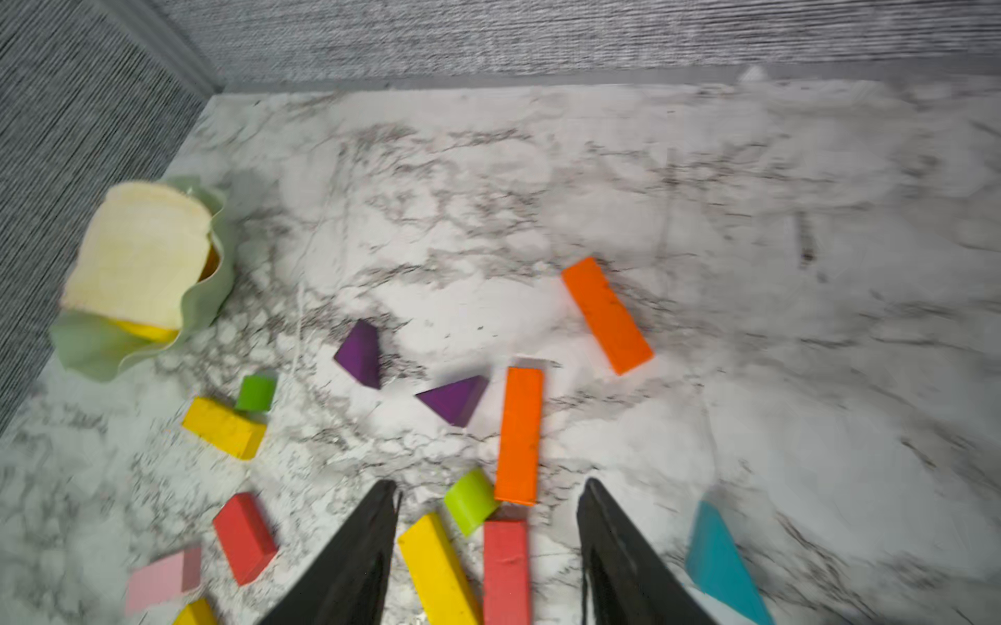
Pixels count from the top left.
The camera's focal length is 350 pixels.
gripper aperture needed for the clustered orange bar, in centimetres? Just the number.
3.0

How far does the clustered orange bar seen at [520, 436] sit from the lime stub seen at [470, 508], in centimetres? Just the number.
5.8

